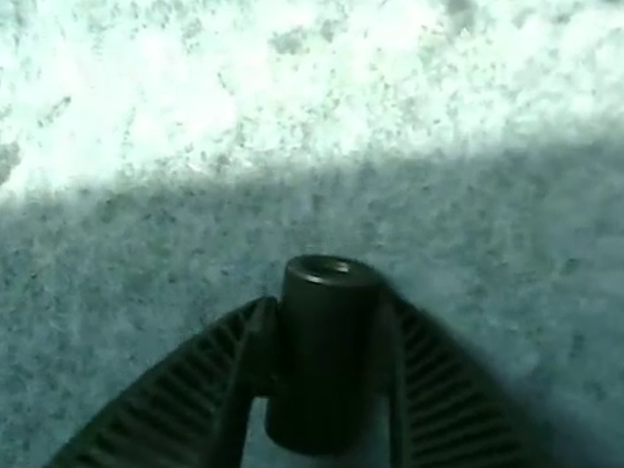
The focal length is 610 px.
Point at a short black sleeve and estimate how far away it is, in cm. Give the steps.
Pixel: (324, 371)
Edge pixels: (301, 453), (340, 258)
Size in pixels = sqrt((340 - 301)**2 + (453 - 258)**2) = 199 px
Actual size ~ 3.9 cm
Distance from the camera = focal length * actual size / size in pixels = 610 * 3.9 / 199 = 12.0 cm
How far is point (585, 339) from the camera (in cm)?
10.9
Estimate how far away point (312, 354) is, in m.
0.113
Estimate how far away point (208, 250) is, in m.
0.137
